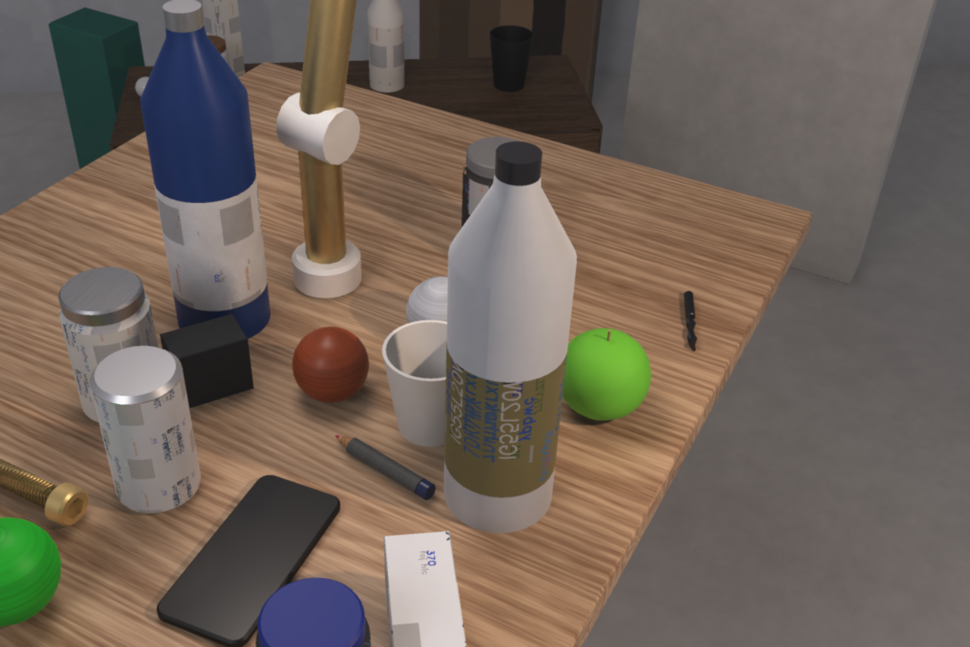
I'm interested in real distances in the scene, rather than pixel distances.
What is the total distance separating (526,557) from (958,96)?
3.22 metres

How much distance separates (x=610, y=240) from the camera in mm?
1191

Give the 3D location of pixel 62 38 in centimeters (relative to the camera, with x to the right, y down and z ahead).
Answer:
(-87.5, -59.1, 225.7)

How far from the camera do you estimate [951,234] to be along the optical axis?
9.390 feet

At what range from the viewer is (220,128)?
2.940ft

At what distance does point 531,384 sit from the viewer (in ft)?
2.50

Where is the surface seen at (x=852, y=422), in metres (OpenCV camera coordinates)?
(0.762, 0.205, 2.263)

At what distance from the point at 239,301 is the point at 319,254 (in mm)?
103

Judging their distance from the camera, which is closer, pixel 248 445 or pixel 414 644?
pixel 414 644

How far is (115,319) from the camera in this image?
86.5 cm

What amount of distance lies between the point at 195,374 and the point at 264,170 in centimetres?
41.7

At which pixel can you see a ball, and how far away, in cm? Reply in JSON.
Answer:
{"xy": [330, 364], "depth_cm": 92.2}

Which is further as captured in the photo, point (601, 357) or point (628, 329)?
point (628, 329)

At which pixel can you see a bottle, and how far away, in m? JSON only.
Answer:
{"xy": [204, 177], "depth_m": 0.915}

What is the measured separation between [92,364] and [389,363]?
241 millimetres

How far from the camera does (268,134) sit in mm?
1354

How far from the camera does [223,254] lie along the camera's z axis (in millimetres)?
965

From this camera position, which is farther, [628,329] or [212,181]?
[628,329]

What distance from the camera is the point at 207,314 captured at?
1.00 metres
